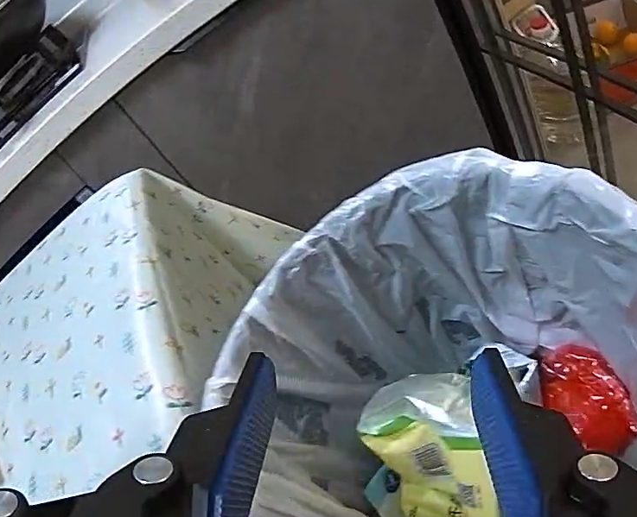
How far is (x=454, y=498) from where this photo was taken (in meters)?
0.297

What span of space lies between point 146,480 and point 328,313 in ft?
0.904

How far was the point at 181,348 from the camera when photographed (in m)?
0.357

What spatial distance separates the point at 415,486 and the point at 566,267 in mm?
172

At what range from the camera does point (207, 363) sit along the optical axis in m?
0.368

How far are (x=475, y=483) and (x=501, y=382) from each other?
0.655ft

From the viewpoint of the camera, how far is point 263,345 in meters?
0.312

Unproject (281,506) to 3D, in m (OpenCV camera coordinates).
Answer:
(-0.021, 0.126, 0.251)

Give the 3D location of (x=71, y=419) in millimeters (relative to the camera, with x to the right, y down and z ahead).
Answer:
(-182, 118, 350)

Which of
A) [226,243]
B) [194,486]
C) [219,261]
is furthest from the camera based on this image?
[226,243]

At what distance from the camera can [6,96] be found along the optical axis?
0.894 metres

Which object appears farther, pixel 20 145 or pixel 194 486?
pixel 20 145

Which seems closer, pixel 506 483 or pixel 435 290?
pixel 506 483

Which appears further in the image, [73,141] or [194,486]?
[73,141]

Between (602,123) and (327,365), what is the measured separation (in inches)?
25.12

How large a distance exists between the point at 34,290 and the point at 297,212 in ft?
1.745

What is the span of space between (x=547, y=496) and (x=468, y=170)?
240 millimetres

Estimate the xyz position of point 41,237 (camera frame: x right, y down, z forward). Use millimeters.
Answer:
(-451, -29, 785)

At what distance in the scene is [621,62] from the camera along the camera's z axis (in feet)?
1.956

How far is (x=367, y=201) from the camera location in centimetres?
31.6

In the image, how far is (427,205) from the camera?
0.311 meters

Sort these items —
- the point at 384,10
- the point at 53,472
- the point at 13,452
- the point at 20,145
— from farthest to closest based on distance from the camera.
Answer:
the point at 384,10
the point at 20,145
the point at 13,452
the point at 53,472

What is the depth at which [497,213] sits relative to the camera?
298 millimetres
